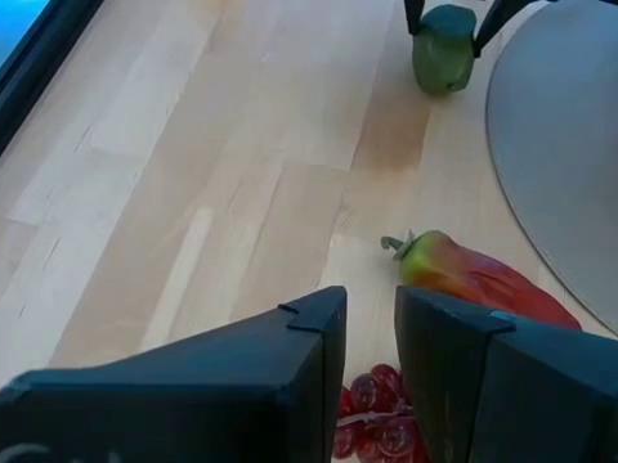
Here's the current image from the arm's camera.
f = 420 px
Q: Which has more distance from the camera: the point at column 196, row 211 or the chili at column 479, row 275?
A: point at column 196, row 211
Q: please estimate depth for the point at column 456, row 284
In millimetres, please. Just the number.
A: 242
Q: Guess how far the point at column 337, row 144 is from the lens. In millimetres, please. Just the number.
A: 317
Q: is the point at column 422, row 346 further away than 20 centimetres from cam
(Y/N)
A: N
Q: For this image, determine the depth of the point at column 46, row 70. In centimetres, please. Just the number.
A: 33.5
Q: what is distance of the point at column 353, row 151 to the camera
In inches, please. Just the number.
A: 12.4
